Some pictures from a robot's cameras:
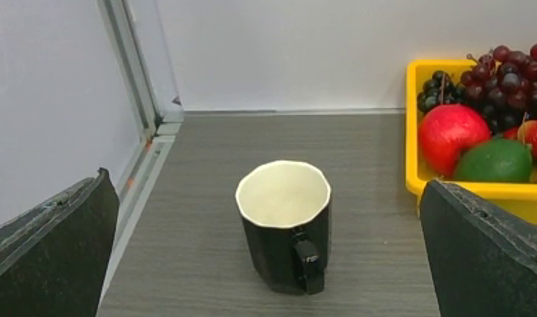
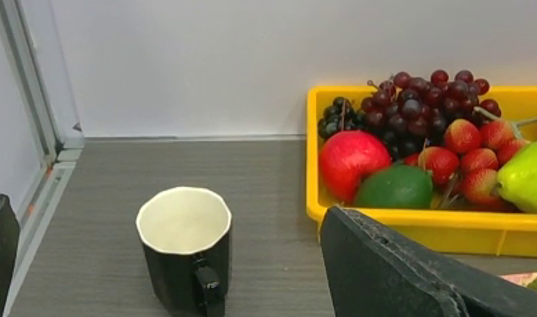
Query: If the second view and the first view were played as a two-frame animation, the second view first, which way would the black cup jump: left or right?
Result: right
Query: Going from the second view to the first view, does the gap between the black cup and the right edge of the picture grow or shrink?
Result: shrink
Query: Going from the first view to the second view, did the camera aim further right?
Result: yes
